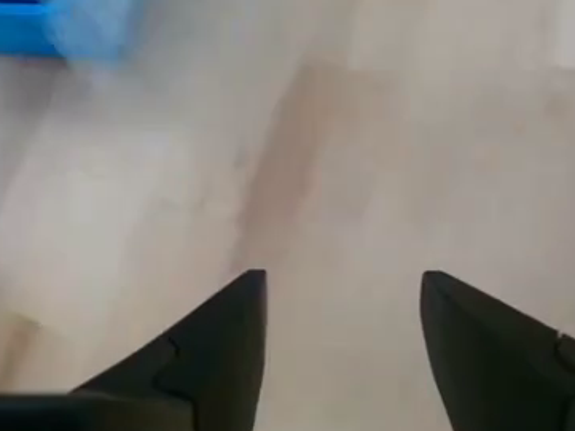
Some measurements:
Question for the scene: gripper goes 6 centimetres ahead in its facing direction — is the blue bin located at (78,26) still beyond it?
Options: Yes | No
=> Yes
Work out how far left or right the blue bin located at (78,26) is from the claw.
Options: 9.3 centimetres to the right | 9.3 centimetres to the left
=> 9.3 centimetres to the left
